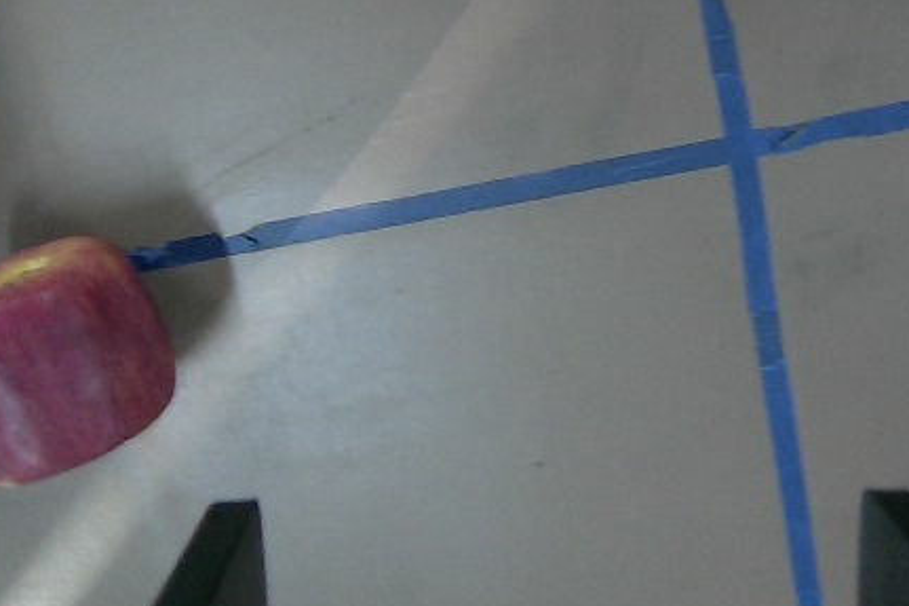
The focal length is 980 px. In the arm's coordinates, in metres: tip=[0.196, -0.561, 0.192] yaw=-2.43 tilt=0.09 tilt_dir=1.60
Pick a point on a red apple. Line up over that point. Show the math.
Red apple: pixel (49, 355)
Where the gripper would land: (547, 227)
Offset right in the picture ≈ -0.157 m
Offset up in the picture ≈ -0.026 m
Picture right, in the arm's axes = (cos(yaw), sin(yaw)) = (cos(-2.43), sin(-2.43)) = (-0.757, -0.653)
Picture up, in the arm's axes = (-sin(yaw), cos(yaw)) = (0.653, -0.757)
Move = offset right × picture right + offset up × picture up = -0.157 × (-0.757, -0.653) + (-0.026) × (0.653, -0.757) = (0.102, 0.122) m
New position = tip + move = (0.196, -0.561) + (0.102, 0.122) = (0.298, -0.439) m
Distance to move = √(0.102² + 0.122²) = 0.159 m
Lined up before the move (within 0.02 m)? 0.159 ≥ 0.02, so no
